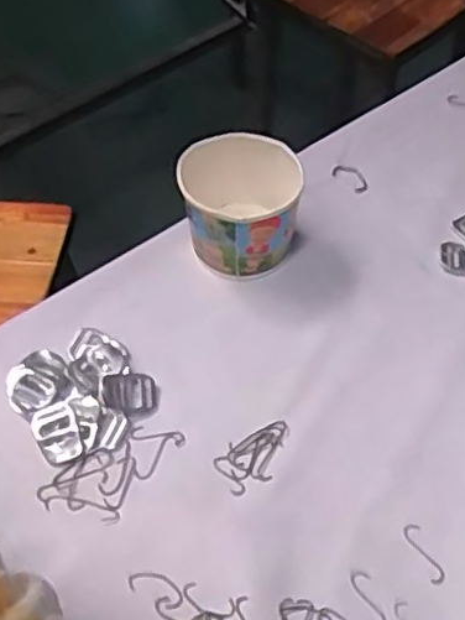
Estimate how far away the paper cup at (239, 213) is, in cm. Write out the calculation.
Endpoints: (239, 131), (239, 278)
True span ≈ 11.3 cm
Span in pixels = 278 − 131 = 147 px
Focal length ≈ 740 px
Distance = focal length × true span ÷ span in pixels = 740 × 11.3 ÷ 147 = 56.9 cm
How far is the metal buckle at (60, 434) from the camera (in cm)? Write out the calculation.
Endpoints: (47, 407), (71, 463)
True span ≈ 4.1 cm
Span in pixels = √((71 − 47)² + (463 − 407)²) = 61 px
Distance = focal length × true span ÷ span in pixels = 740 × 4.1 ÷ 61 = 49.7 cm
